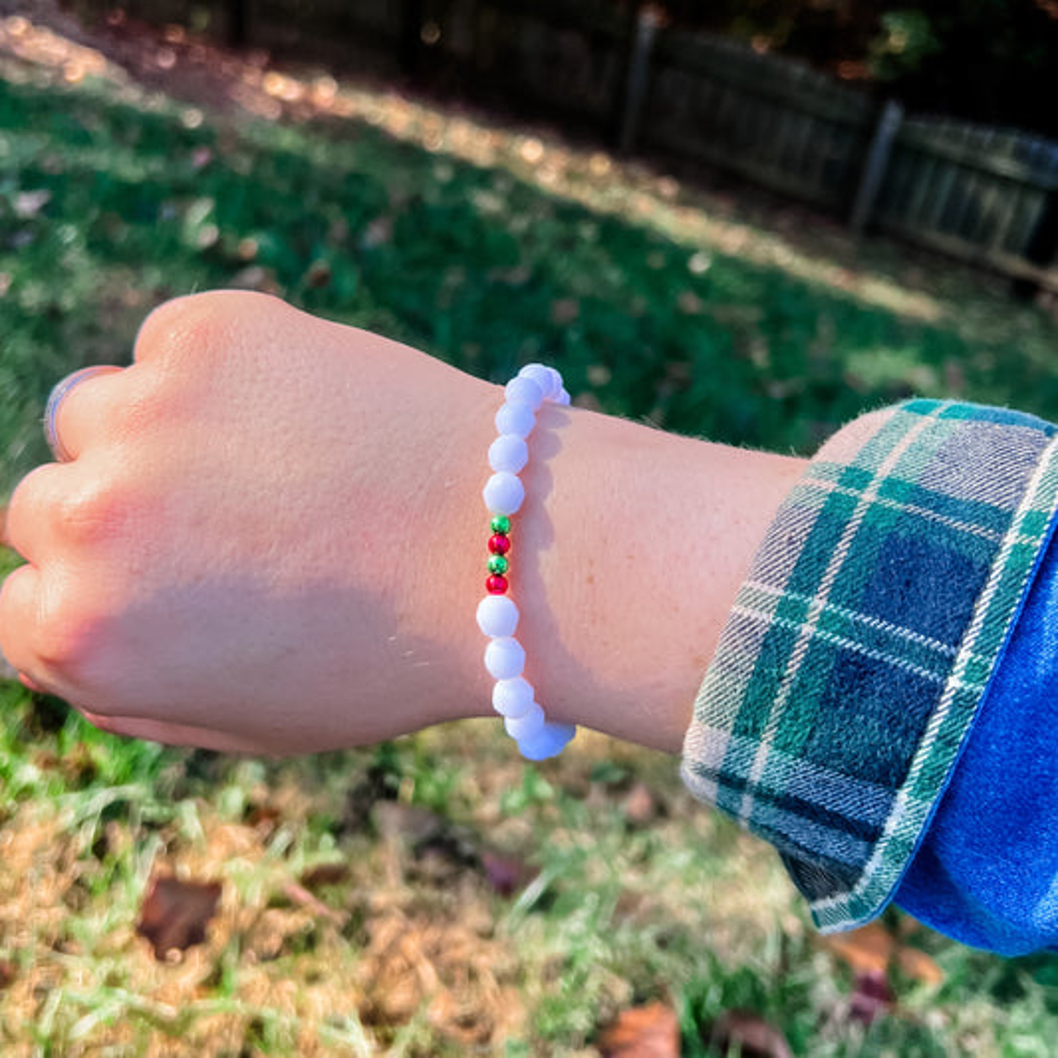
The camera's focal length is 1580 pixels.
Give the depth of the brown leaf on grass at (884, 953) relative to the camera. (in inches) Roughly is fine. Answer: 46 inches
